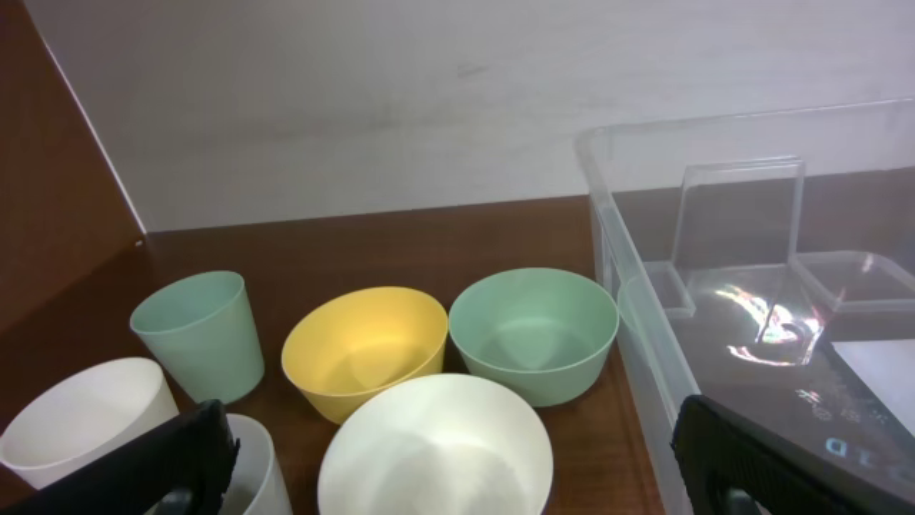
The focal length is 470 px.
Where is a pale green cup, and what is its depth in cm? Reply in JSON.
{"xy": [210, 362], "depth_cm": 32.3}
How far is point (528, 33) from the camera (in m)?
0.525
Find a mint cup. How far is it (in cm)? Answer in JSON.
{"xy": [535, 316], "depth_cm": 38.8}
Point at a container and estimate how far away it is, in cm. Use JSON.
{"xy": [754, 206], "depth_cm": 39.6}
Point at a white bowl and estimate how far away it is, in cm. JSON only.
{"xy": [439, 451], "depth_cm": 28.4}
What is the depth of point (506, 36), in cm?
52.9
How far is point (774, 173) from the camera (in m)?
0.384
